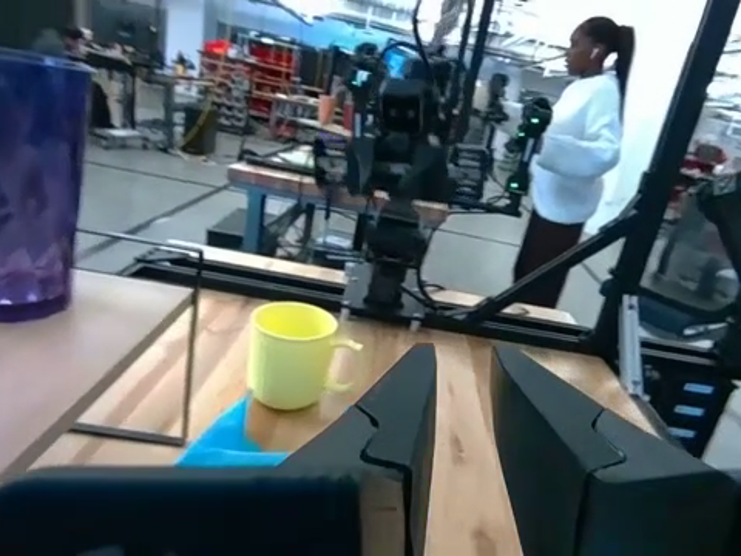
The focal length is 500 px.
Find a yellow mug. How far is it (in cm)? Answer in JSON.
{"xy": [295, 342], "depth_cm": 48.3}
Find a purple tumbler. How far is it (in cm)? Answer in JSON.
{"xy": [8, 94], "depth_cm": 26.2}
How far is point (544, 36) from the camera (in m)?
4.012
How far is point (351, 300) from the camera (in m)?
0.773
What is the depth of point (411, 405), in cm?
7.5
